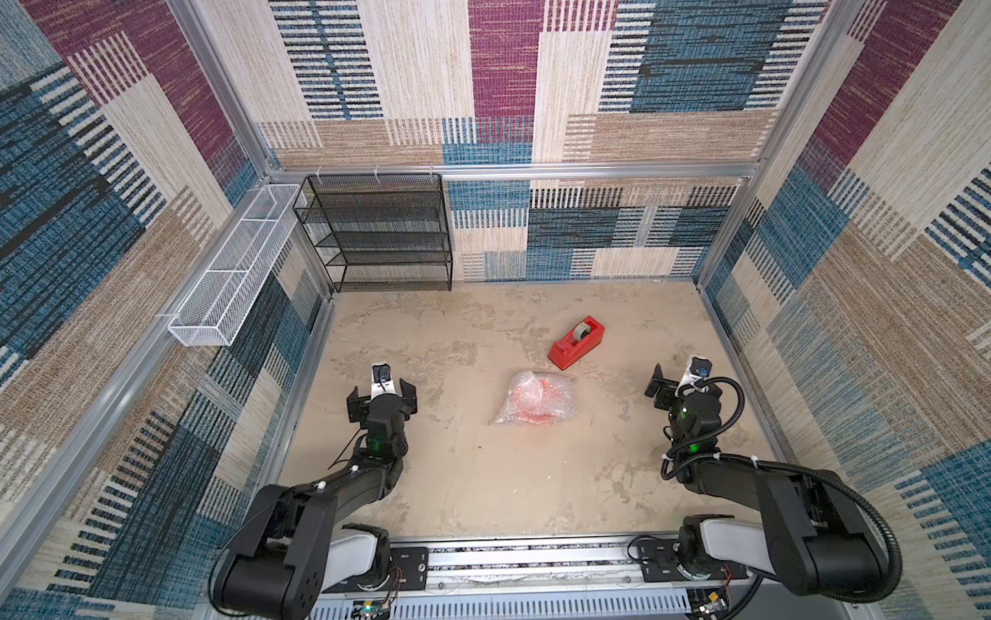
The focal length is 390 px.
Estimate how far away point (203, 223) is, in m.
0.758
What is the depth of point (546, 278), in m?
1.269
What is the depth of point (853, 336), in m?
0.731
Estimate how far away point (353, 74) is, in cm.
79.4
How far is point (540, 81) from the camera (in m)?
0.815
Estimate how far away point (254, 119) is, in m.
0.866
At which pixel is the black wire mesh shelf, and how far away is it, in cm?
(376, 233), 111.8 cm
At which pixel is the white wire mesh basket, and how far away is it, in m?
(217, 308), 0.721 m
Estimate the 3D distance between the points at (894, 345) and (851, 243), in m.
0.201
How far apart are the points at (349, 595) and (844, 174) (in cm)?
122.3
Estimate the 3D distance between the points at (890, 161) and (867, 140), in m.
0.064
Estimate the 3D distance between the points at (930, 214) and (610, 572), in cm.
79.2
